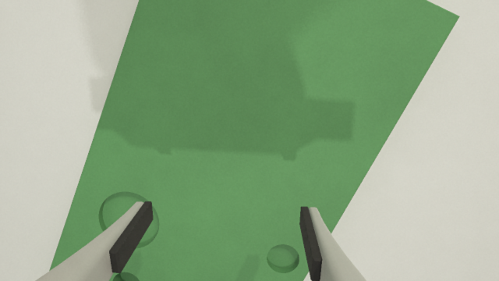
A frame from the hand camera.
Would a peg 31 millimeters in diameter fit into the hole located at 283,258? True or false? False
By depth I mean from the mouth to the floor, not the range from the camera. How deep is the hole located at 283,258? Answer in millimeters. 3 millimeters
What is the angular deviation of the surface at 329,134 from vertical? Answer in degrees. 90 deg
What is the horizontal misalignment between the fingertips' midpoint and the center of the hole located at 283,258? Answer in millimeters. 43 millimeters
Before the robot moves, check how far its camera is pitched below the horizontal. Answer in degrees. 76 deg
